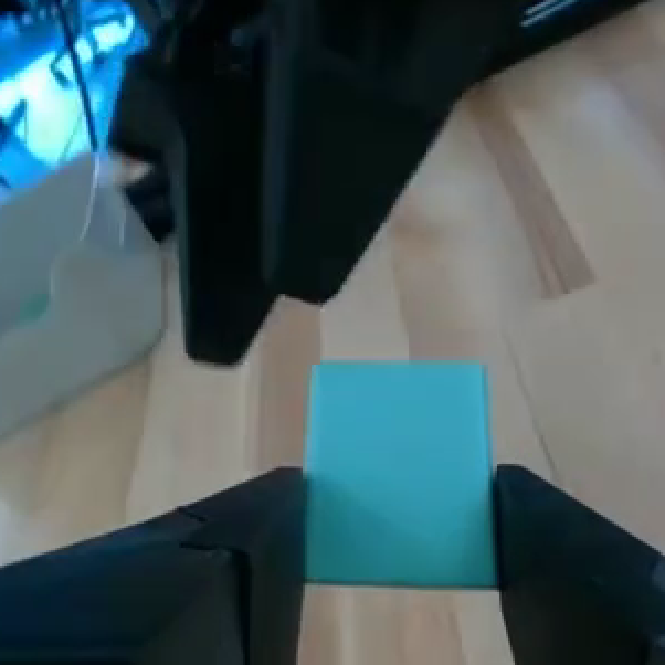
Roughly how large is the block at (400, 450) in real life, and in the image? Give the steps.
Physical span ≈ 3.4 cm
Edges: (400, 363), (400, 586)
Apparent span = 586 - 363 = 223 px
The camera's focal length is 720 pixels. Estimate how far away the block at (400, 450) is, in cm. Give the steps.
Depth = focal length * physical span / apparent span = 720 * 3.4 / 223 = 11.0 cm
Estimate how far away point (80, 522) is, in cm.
36.1
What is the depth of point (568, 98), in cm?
39.9
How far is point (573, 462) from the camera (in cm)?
25.5
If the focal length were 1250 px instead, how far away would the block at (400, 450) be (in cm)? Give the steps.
Depth = focal length * physical span / apparent span = 1250 * 3.4 / 223 = 19.1 cm
